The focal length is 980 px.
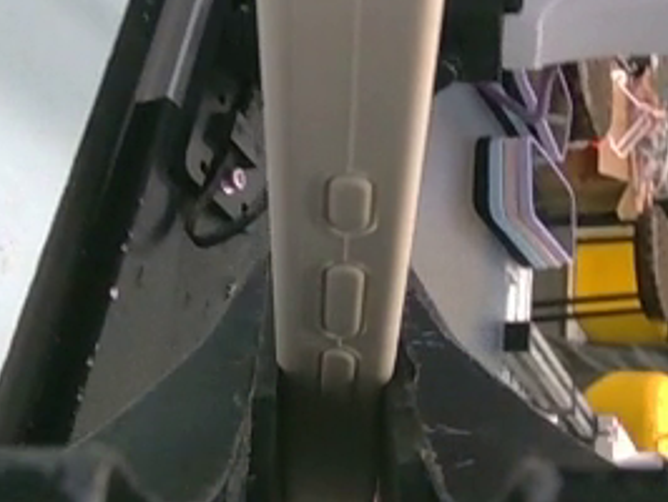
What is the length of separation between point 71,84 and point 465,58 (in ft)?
0.576

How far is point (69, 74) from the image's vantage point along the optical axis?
1.311 ft

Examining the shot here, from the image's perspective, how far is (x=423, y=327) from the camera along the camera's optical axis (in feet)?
0.365

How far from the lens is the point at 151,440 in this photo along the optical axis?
0.082 meters

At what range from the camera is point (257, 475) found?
8.1 cm

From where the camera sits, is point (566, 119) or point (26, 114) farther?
point (566, 119)

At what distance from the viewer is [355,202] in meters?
0.078

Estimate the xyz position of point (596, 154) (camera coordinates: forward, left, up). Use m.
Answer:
(3.650, -0.984, 0.365)

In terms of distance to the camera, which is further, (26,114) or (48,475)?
(26,114)

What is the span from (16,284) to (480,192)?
53.8cm

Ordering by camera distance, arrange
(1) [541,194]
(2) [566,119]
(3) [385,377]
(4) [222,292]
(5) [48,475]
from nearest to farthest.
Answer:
(5) [48,475], (3) [385,377], (4) [222,292], (1) [541,194], (2) [566,119]

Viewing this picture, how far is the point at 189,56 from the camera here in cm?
46.7

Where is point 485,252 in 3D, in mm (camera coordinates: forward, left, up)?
(860, -133, 0)

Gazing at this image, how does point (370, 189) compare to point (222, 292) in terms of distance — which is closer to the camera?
point (370, 189)

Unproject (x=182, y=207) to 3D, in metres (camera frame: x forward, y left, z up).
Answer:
(0.458, 0.071, 0.021)

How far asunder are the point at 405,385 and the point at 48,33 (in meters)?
0.334

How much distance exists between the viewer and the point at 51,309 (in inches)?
15.18

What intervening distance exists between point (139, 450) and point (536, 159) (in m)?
0.834

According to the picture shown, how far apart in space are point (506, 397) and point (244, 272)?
41.4cm

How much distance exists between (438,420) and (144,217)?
1.180ft

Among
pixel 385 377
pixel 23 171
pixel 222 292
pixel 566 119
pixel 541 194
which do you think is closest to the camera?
pixel 385 377

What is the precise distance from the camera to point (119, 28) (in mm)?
431

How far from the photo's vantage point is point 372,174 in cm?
7.6
